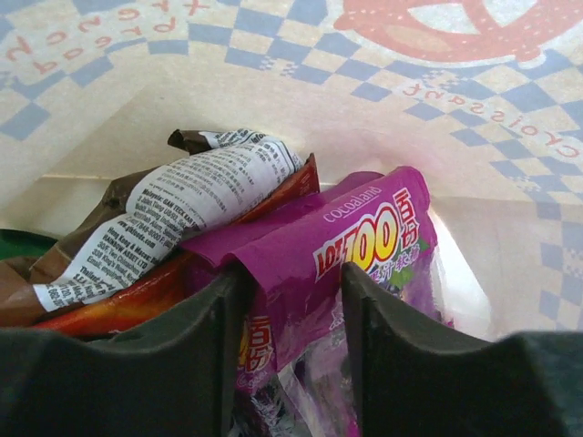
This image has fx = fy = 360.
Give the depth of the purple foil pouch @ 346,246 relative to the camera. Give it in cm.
Maybe 14 centimeters.
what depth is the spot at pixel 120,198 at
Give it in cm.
That's 13 centimeters.
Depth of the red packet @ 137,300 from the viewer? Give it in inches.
5 inches from the camera.
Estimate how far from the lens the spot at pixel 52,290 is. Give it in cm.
Approximately 12 centimeters.
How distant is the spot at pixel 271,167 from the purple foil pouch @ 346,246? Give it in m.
About 0.05 meters.
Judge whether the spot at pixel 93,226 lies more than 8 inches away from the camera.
No
